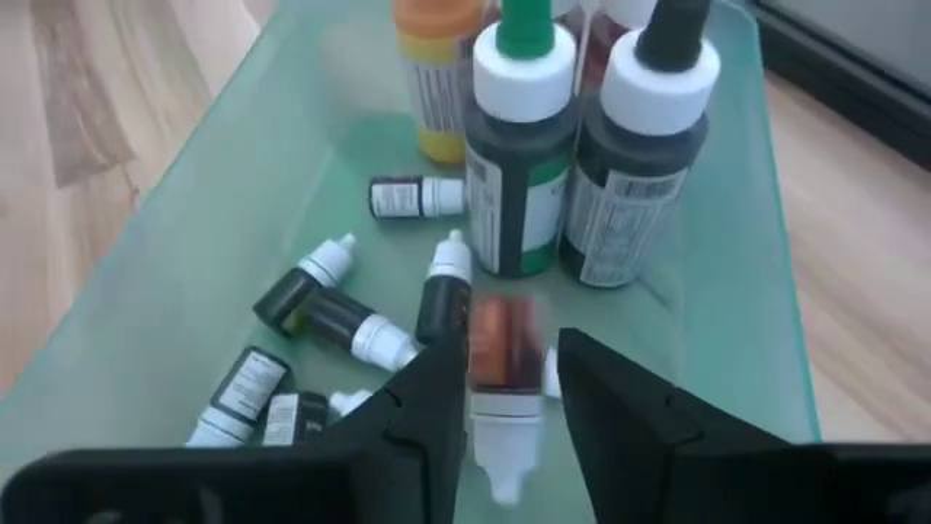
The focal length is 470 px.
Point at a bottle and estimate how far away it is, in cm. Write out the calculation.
Position in the image: (645, 122)
Endpoints: (585, 113), (691, 162)
Size in pixels = √((691 - 585)² + (162 - 113)²) = 117 px
Actual size ≈ 3.2 cm
Distance = focal length · actual size / size in pixels = 470 · 3.2 / 117 = 12.9 cm
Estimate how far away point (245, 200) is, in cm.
17.9
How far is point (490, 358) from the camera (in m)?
0.11
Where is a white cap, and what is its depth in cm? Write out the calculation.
Position in the image: (521, 86)
Endpoints: (475, 71), (572, 75)
Size in pixels = √((572 - 475)² + (75 - 71)²) = 97 px
Actual size ≈ 2.6 cm
Distance = focal length · actual size / size in pixels = 470 · 2.6 / 97 = 12.6 cm
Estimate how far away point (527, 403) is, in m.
0.11
